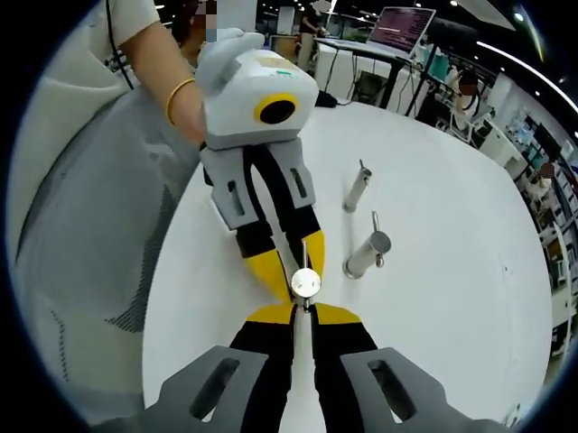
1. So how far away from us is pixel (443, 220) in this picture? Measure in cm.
About 24.6 centimeters from the camera.
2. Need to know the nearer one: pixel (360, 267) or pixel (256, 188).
Pretty sure it's pixel (360, 267).
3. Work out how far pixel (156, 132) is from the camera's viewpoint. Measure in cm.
Its depth is about 19.2 centimeters.
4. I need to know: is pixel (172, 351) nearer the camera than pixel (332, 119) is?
Yes
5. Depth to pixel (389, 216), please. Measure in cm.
I'd say 23.7 centimeters.
